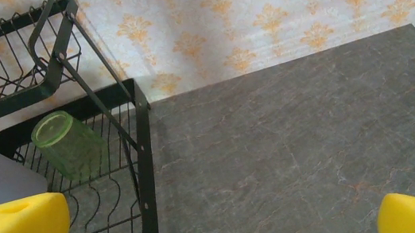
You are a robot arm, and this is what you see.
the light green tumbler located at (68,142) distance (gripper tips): 433 millimetres.
